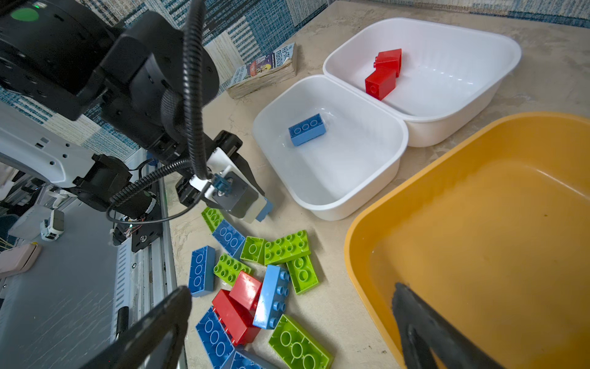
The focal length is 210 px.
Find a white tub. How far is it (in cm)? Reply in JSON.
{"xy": [458, 62], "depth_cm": 31.2}
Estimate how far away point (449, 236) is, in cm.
22.9
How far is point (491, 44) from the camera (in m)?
0.265
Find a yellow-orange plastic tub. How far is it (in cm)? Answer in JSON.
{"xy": [478, 233], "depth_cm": 22.0}
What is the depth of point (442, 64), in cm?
33.4
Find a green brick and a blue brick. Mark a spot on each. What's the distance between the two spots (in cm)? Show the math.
Green brick: at (289, 247), depth ≈ 27.5 cm
Blue brick: at (275, 285), depth ≈ 25.1 cm
Offset across the image ≈ 3.9 cm
Depth offset = 27.5 − 25.1 = 2.4 cm
Distance = √(offset across the image² + depth offset²) = √(3.9² + 2.4²) = 4.6 cm
